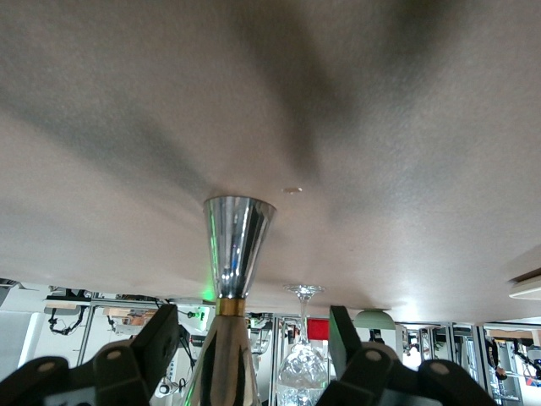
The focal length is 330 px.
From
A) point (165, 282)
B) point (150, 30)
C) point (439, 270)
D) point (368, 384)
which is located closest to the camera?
point (150, 30)

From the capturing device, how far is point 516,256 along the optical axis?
9.86 inches

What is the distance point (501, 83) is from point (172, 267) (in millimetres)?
394

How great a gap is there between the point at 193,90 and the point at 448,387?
4.35 inches

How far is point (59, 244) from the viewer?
1.020 feet

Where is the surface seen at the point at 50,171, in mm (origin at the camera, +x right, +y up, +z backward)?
(-101, 16, -148)

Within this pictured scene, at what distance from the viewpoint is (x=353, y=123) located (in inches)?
3.97

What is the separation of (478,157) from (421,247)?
139 millimetres

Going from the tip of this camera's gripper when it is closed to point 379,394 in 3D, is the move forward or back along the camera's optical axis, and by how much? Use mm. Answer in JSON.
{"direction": "back", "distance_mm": 72}

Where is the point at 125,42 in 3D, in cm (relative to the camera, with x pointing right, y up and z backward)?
(-3.4, 3.8, -7.5)

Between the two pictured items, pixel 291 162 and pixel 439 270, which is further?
pixel 439 270

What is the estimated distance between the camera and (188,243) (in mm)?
274

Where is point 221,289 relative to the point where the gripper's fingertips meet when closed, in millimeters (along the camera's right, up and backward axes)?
(-16, 20, -3)

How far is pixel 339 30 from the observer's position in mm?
70

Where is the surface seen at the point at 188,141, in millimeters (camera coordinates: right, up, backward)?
(-30, 23, -117)

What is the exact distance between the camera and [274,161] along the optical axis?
0.127 meters

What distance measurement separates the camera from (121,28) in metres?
0.071

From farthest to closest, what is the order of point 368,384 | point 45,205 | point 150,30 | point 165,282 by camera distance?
point 165,282 > point 45,205 > point 368,384 > point 150,30

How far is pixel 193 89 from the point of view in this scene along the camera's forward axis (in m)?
0.090

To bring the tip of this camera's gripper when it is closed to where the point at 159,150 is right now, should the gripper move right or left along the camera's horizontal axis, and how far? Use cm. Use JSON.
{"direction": "left", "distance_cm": 3.3}

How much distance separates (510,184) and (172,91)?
0.135 m

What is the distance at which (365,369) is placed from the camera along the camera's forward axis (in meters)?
0.103

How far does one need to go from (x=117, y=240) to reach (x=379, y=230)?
0.702 ft

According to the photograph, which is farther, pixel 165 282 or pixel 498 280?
pixel 165 282

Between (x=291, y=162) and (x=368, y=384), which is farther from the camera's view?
(x=291, y=162)

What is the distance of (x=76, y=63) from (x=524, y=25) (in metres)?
0.102

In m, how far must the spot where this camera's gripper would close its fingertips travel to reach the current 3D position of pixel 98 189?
0.106
